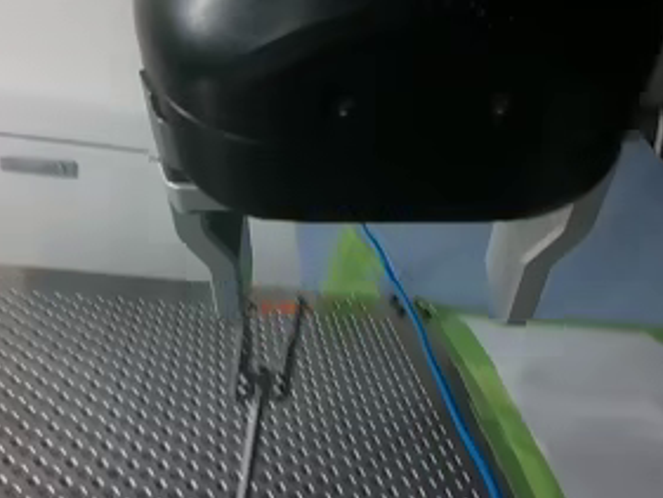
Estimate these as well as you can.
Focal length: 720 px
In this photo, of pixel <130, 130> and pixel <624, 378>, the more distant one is pixel <130, 130>.
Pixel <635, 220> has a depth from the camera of 110 centimeters.
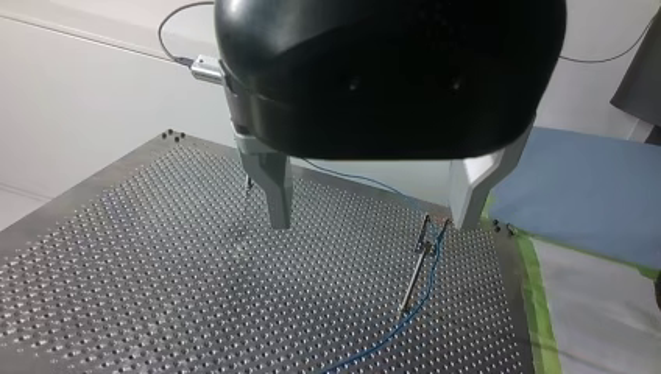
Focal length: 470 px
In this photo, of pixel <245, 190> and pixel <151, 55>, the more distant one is pixel <151, 55>.
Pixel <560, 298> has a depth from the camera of 86 centimeters.
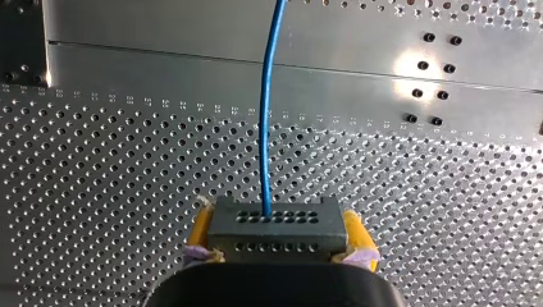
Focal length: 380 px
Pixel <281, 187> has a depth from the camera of 48 centimeters.
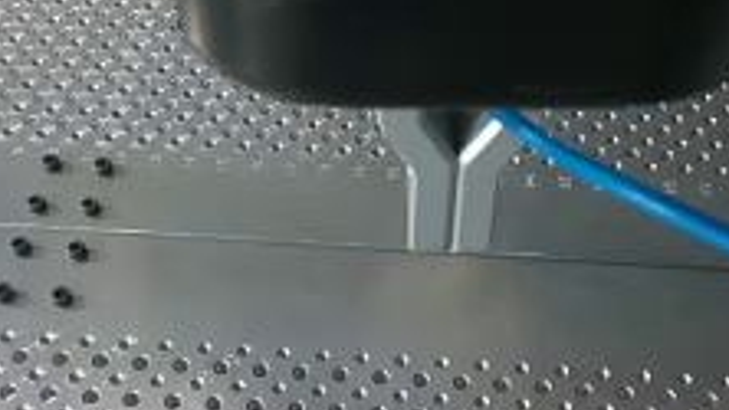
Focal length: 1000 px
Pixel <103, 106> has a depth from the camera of 61 centimeters.
